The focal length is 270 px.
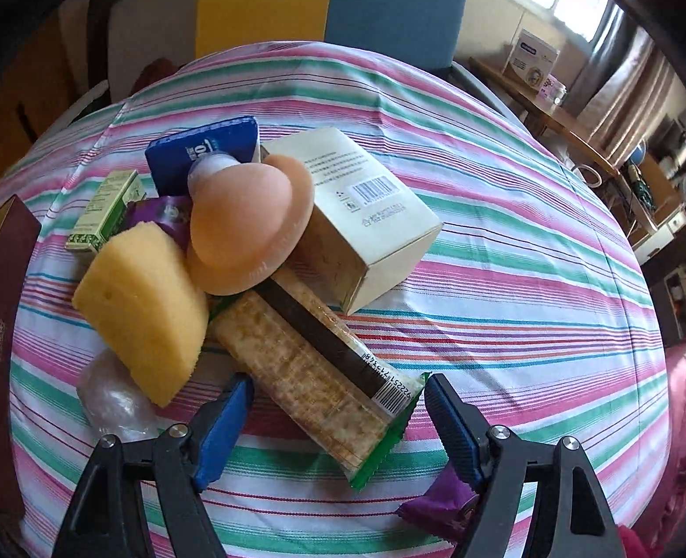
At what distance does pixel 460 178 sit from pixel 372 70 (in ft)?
0.55

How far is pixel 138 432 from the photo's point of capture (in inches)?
2.76

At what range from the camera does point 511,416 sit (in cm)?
12.6

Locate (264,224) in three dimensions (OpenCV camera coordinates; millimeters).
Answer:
(-31, -22, 102)

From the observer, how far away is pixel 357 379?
0.10 metres

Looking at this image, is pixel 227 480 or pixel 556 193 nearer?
pixel 227 480

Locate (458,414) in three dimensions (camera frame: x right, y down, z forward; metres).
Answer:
(0.042, 0.048, 0.082)

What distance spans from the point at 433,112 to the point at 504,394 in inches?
12.03

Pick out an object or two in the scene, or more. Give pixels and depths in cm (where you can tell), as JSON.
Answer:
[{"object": "yellow sponge", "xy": [139, 312], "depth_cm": 7.2}, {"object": "cracker packet", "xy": [310, 373], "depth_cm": 10.6}, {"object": "blue box", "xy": [205, 147], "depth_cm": 13.3}, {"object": "cream carton", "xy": [353, 202], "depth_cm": 11.9}, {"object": "purple packet", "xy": [441, 505], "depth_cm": 8.0}, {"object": "small green box", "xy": [106, 211]}]

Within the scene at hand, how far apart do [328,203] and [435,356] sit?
0.325ft

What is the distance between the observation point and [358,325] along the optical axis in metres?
0.14

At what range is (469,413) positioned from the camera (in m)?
0.08

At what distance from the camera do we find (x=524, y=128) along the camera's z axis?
40.0 cm

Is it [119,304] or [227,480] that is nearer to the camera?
[119,304]

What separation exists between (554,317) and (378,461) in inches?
7.08

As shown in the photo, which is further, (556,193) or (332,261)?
(556,193)

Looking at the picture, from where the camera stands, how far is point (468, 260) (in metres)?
0.18

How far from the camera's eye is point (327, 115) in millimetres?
237
